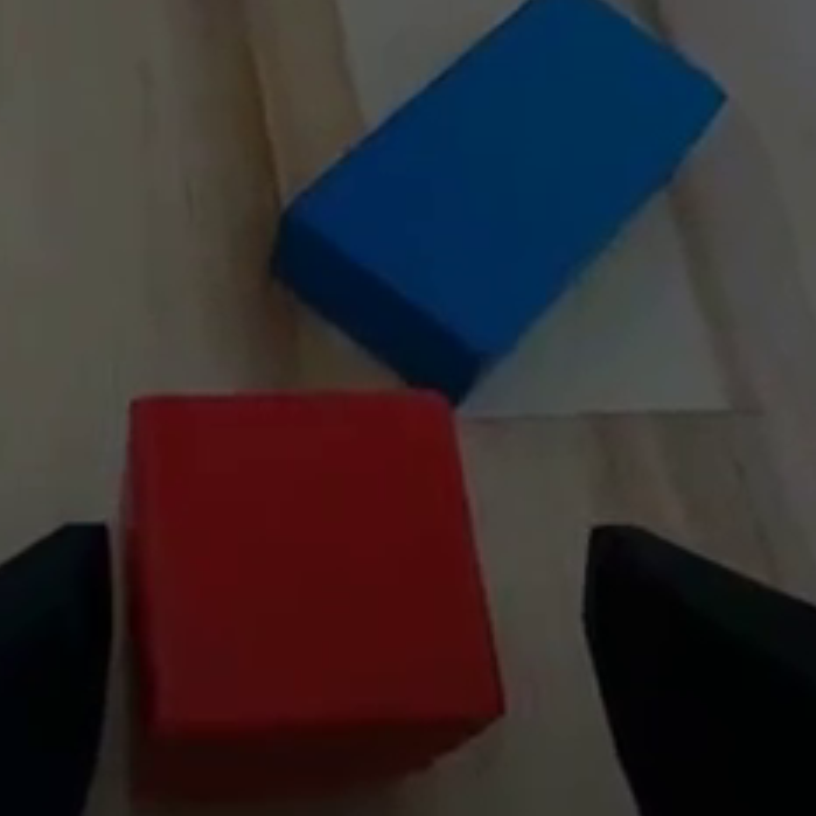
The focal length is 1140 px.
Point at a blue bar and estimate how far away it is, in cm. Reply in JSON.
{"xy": [499, 187], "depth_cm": 14.0}
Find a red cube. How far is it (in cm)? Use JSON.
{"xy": [302, 586], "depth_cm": 9.3}
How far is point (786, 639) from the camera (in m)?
0.079
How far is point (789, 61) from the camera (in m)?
0.175
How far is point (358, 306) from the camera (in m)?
0.135
